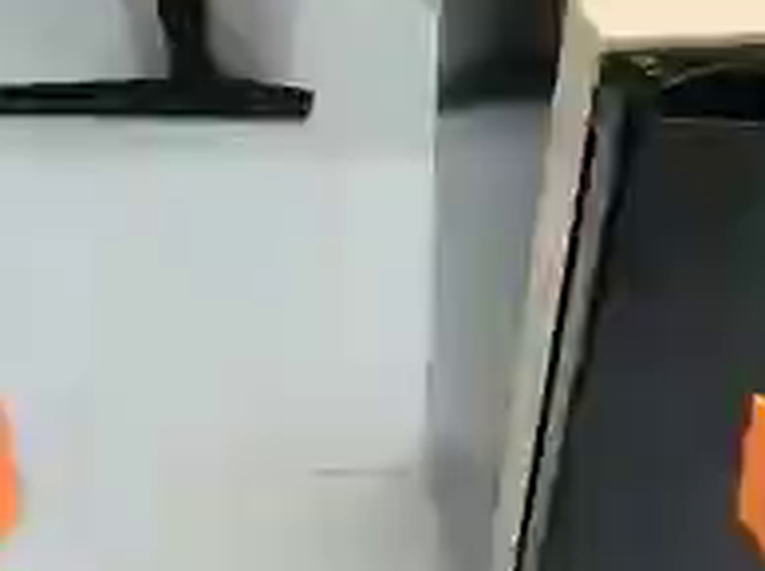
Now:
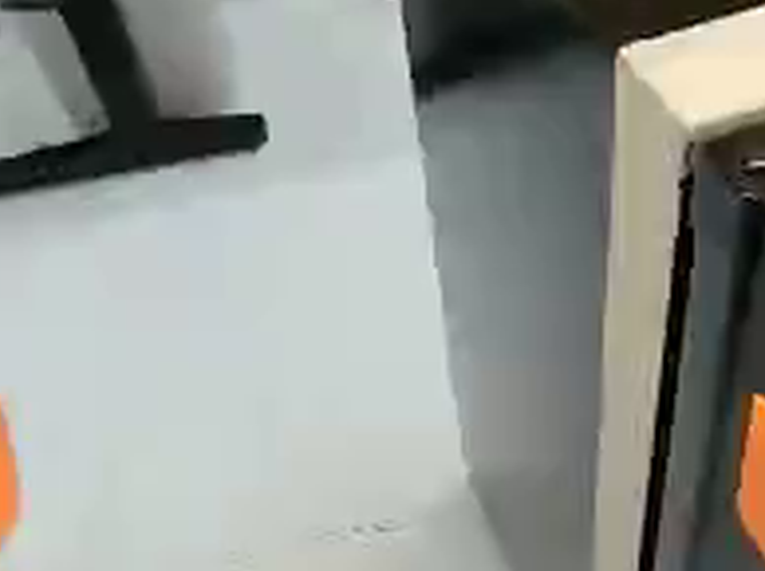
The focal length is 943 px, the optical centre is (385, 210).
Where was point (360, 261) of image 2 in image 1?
[371, 239]
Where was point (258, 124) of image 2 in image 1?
[305, 98]
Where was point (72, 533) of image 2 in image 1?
[55, 419]
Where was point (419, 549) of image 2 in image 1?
[365, 499]
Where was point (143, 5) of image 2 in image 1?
out of view
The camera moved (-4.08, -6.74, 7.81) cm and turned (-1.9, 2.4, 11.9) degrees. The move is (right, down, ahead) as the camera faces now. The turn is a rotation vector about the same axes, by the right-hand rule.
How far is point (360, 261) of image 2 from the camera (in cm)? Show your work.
In image 1: (371, 239)
Lens distortion: small
With the camera's turn undone = (371, 239) rotated by (1.9, -2.4, -11.9) degrees = (335, 214)
Disparity in y = 214 − 261 = -47 px
Pixels from centre = 214 − 210 = 4 px
Depth = (focal length × move down − pixels from centre × move ahead) / disparity = (943 × (-6.74) − 4 × 7.81) / (-47) = (-6355.82 − 31.24) / (-47) = -6387.06 / (-47) = 135.9 cm
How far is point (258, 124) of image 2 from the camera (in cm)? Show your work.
In image 1: (305, 98)
Lens distortion: small
With the camera's turn undone = (305, 98) rotated by (1.9, -2.4, -11.9) degrees = (240, 89)
Disparity in y = 89 − 124 = -35 px
Pixels from centre = 89 − 210 = -121 px
Depth = (focal length × move down − pixels from centre × move ahead) / disparity = (943 × (-6.74) − (-121) × 7.81) / (-35) = (-6355.82 − (-945.01)) / (-35) = -5410.81 / (-35) = 154.6 cm
